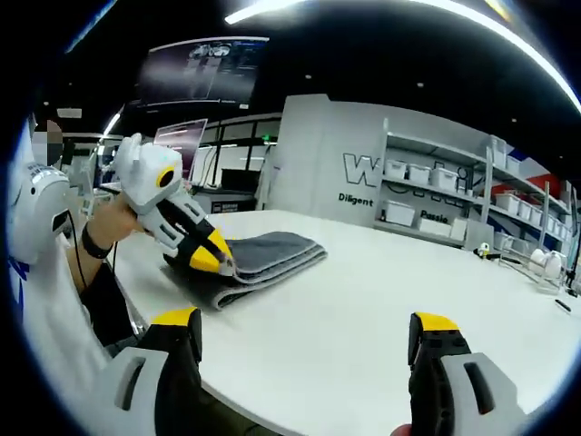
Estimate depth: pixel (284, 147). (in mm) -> Close to 2952 mm.
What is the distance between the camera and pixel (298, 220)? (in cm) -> Around 107 cm.
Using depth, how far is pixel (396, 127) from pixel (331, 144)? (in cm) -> 110 cm or so.
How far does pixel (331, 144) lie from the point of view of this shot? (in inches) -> Pixel (331, 144) sits about 111 in away.
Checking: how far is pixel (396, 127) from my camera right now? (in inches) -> That's 96 in.
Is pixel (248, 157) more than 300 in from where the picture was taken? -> no
